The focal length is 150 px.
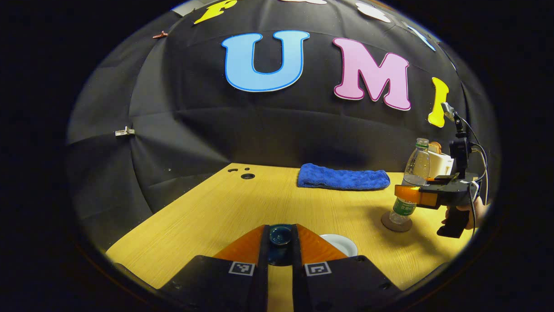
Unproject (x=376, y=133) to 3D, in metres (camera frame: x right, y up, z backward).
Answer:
(0.397, 0.106, -0.478)

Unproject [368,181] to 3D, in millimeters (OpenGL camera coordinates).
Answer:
(310, -95, -413)

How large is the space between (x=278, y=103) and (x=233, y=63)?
257 mm

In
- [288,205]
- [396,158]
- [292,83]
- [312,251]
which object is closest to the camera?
[312,251]

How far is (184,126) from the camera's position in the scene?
22.46 inches

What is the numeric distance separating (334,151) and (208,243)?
538mm

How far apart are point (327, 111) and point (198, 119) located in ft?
1.753

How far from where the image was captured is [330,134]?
1.703 ft

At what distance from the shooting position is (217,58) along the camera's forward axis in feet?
1.381

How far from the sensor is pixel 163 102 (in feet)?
1.603

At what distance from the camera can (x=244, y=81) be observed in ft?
1.496

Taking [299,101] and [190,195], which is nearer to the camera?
[190,195]

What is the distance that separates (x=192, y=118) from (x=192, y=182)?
0.366m

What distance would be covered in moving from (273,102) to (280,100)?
2.8 centimetres

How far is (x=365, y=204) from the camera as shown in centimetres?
33.1

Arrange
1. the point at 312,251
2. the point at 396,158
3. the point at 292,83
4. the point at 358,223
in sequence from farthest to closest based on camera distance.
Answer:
the point at 396,158, the point at 292,83, the point at 358,223, the point at 312,251

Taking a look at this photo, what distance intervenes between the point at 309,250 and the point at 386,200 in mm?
399

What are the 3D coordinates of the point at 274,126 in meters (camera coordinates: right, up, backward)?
(-0.010, 0.126, -0.544)

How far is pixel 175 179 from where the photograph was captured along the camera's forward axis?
0.604m

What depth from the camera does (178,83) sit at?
0.474 m

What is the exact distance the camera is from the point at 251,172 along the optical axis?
1.900ft

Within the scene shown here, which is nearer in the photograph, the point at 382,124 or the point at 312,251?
the point at 312,251

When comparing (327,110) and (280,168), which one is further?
(280,168)
